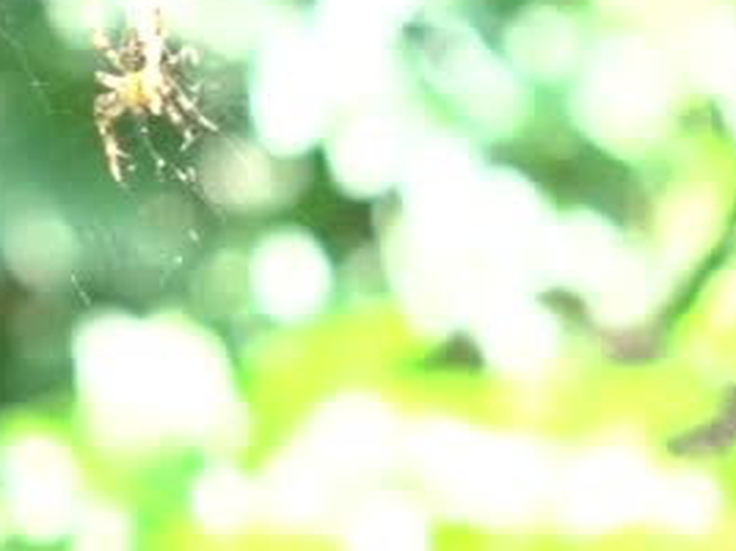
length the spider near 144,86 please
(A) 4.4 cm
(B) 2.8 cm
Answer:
(B) 2.8 cm
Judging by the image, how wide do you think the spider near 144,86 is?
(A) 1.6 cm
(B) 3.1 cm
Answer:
(A) 1.6 cm
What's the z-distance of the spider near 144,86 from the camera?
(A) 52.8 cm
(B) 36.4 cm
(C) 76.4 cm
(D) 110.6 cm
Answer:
(A) 52.8 cm
